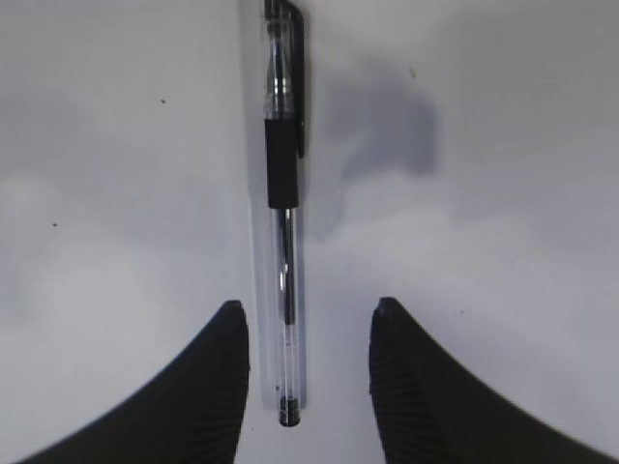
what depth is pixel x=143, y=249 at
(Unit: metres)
0.170 m

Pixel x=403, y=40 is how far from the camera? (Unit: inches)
6.1 in

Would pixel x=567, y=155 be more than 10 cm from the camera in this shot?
yes

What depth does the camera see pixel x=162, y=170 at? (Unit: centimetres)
16.4 cm

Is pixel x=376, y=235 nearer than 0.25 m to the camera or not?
yes

